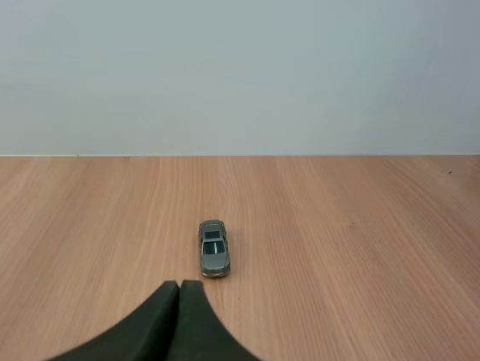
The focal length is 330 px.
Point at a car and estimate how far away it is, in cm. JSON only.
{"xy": [212, 234], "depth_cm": 30.9}
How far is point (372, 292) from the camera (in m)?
0.284
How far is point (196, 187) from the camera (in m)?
0.411
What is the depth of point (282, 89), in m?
0.436
